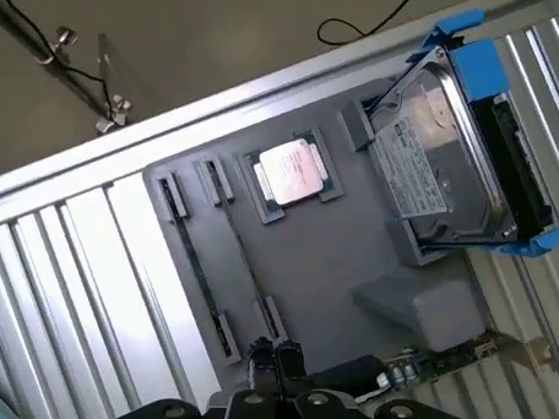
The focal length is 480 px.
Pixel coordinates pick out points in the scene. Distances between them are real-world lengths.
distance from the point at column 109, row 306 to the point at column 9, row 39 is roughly 112.2 cm
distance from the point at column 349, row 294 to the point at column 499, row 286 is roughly 12.1 cm
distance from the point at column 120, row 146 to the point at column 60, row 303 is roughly 12.9 cm
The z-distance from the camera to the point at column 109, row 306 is 35.6 cm.
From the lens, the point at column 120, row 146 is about 36.5 cm away.
